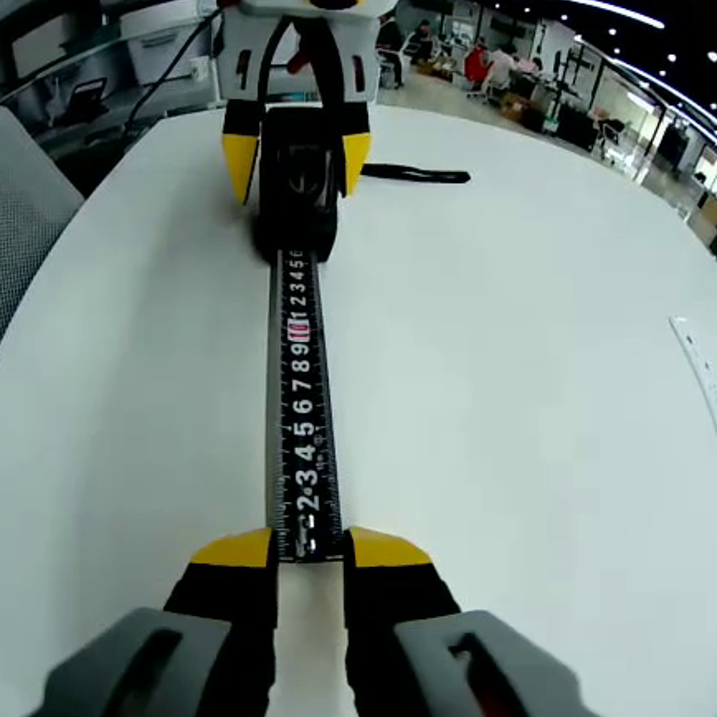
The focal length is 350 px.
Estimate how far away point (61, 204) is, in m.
0.254
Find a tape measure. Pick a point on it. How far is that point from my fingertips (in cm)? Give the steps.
Where the fingertips would meet: at (326, 525), depth ~ 12.5 cm
Tape measure: at (306, 508), depth ~ 11.7 cm
Forward = object depth - fingertip depth = 11.7 - 12.5 = -0.8 cm
Right of the fingertips ~ -0.7 cm
Down from the fingertips ~ -1.1 cm
Straight-line distance = sqrt(forward**2 + right**2 + down**2) = sqrt((-0.8)**2 + (-0.7)**2 + (-1.1)**2) = 1.5 cm
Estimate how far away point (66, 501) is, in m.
0.127
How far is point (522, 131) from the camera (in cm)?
284.9
